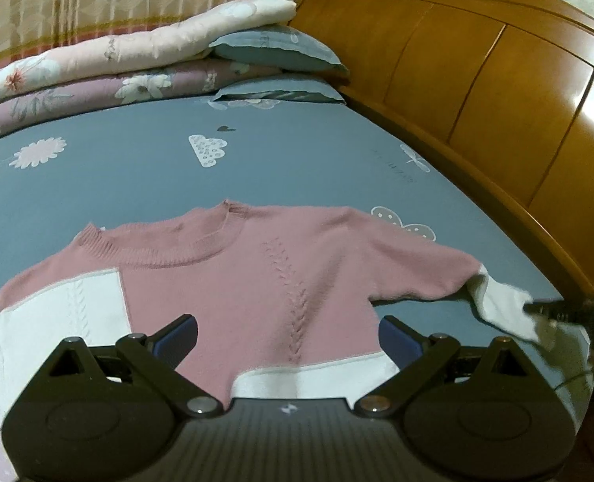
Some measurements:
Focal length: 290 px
Q: What's the depth to the sweater at (x=276, y=275)? Use centimetres.
A: about 32.5 centimeters
Q: Give the depth of the wooden headboard at (x=489, y=93) relative to the camera. Use centimetres.
A: about 51.1 centimeters
Q: How far away does the blue sheet at (x=299, y=157) sit from the point where this was shot? Use centimetres.
A: about 55.9 centimeters
Q: Let me know the depth of pixel (x=213, y=122). Use centimetres.
A: about 62.2 centimeters
Q: pixel (x=424, y=315) vs the pillows at (x=276, y=50), which is further away
A: the pillows at (x=276, y=50)
Q: Identify the one closer to the camera: pixel (x=167, y=55) or pixel (x=92, y=285).
A: pixel (x=92, y=285)
Q: Give me the depth of pixel (x=419, y=98). Use centimetres.
A: about 69.0 centimeters
Q: Pixel (x=465, y=303) is how far from the camera? Use centimetres.
A: about 35.7 centimeters
